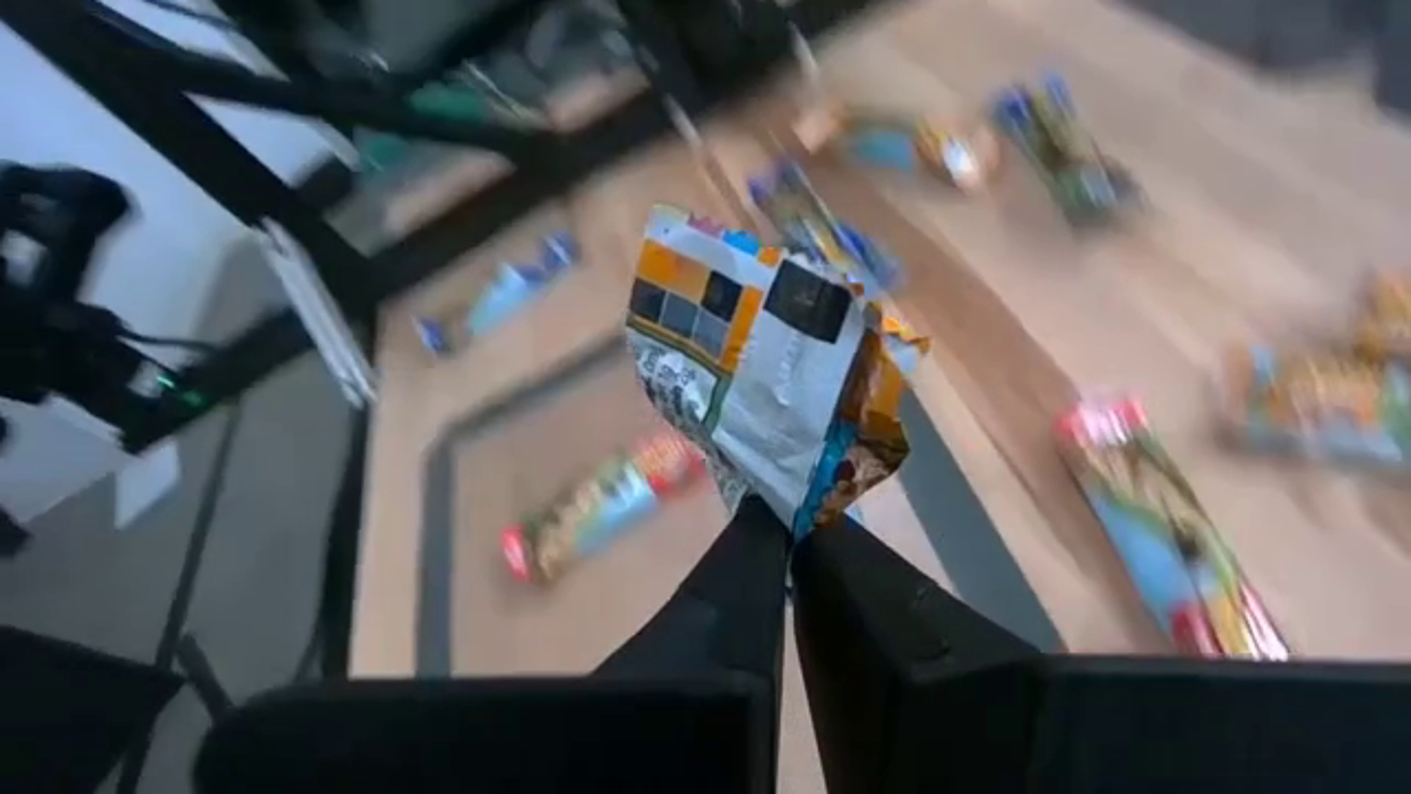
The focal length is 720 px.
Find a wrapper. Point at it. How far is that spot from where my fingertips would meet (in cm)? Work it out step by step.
Where the fingertips would meet: at (785, 521), depth ≈ 10.9 cm
Wrapper: at (1202, 603), depth ≈ 22.5 cm
Ahead = object depth - fingertip depth = 22.5 - 10.9 = 11.6 cm
Right of the fingertips ≈ 14.4 cm
Down from the fingertips ≈ 4.6 cm
Distance = sqrt(ahead^2 + right^2 + down^2) = sqrt(11.6^2 + 14.4^2 + 4.6^2) = 19.1 cm
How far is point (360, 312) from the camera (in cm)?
62.2
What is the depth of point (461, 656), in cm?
37.2
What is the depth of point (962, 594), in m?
0.28
